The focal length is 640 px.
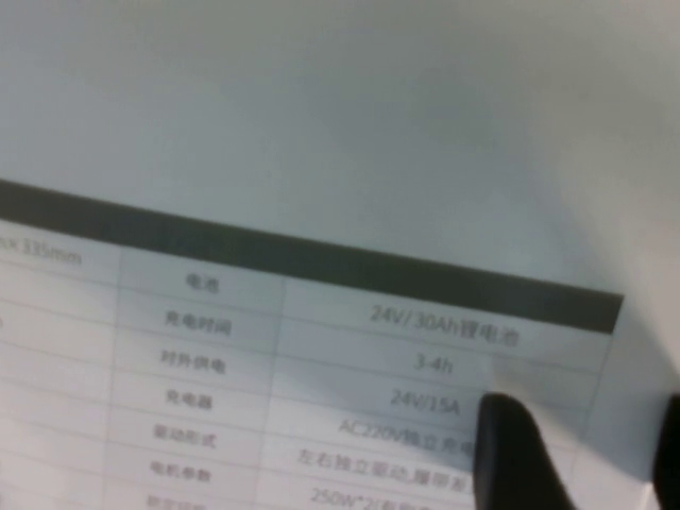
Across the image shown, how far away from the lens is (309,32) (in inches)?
4.16

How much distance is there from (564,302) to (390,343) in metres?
0.032

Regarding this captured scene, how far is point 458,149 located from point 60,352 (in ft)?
0.294

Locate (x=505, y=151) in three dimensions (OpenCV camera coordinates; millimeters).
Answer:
(29, -19, 106)

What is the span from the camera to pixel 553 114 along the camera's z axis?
0.103 metres

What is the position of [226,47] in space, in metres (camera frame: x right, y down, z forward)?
(-0.018, -0.037, 0.109)

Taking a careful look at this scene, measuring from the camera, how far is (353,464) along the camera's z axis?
5.07 inches

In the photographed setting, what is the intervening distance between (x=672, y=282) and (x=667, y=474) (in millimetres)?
35

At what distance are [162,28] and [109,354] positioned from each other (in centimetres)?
6.5

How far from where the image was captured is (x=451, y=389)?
0.398 ft

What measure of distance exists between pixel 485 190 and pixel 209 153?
0.049 m

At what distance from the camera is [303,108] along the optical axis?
0.110 m

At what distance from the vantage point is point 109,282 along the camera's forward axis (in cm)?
12.7

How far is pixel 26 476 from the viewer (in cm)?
14.3

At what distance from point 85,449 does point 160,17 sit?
0.296ft

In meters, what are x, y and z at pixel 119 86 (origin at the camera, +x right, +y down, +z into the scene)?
(-0.038, -0.032, 0.116)

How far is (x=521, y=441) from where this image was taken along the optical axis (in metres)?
0.097

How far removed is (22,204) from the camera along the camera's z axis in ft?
0.414
